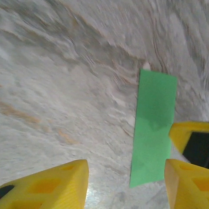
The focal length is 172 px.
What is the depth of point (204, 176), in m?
0.07
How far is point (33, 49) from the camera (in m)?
0.18
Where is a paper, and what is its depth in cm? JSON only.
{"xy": [154, 126], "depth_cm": 30.9}
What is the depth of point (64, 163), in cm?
20.6
